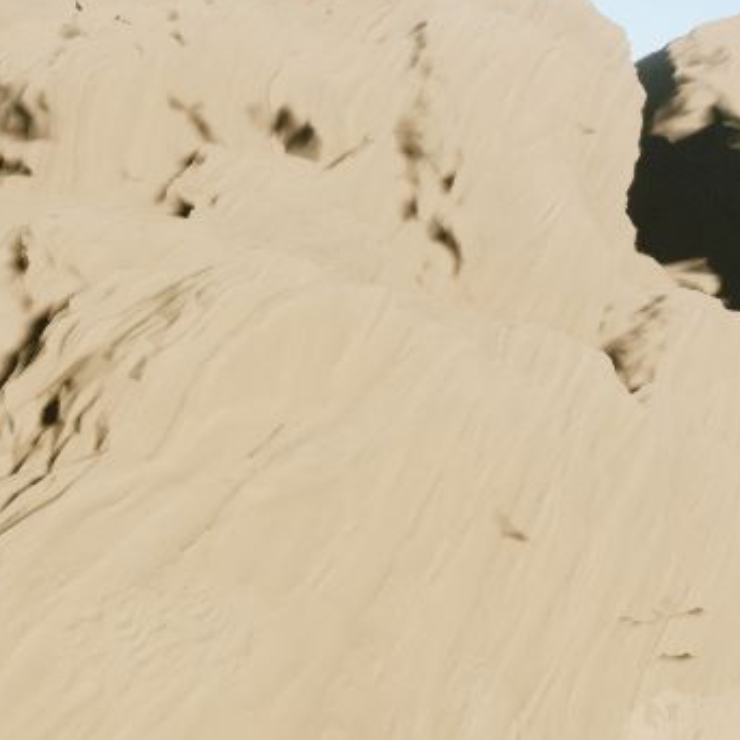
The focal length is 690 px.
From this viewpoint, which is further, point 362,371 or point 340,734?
point 362,371

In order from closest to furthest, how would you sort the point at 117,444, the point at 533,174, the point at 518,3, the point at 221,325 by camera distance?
1. the point at 117,444
2. the point at 221,325
3. the point at 533,174
4. the point at 518,3

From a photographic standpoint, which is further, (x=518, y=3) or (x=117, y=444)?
(x=518, y=3)

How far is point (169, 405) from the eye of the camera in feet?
60.7

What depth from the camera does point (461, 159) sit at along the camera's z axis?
35120mm

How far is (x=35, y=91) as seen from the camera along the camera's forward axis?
33.2 m

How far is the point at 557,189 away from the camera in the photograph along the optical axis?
37657 millimetres

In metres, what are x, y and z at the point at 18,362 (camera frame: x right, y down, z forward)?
(-11.02, -0.27, 23.83)

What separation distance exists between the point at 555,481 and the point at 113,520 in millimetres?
15633

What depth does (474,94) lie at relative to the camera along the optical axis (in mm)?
34648

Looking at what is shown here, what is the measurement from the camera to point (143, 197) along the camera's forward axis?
33782mm

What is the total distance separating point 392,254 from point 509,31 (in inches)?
646

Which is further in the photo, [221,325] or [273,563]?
[221,325]

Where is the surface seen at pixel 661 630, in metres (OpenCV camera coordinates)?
(13.21, 11.78, 29.96)

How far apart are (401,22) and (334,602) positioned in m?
33.0

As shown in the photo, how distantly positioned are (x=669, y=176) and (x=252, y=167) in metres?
30.7

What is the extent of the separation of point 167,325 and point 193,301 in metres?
1.03

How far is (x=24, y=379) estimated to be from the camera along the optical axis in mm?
21474

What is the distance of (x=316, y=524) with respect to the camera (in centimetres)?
1985

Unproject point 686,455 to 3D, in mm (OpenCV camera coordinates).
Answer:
(15157, 4067, 31326)

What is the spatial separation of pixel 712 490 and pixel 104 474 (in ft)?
84.4

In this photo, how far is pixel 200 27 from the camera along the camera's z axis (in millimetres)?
34230

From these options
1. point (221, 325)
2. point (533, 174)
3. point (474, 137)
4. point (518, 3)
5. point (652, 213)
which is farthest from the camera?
point (652, 213)
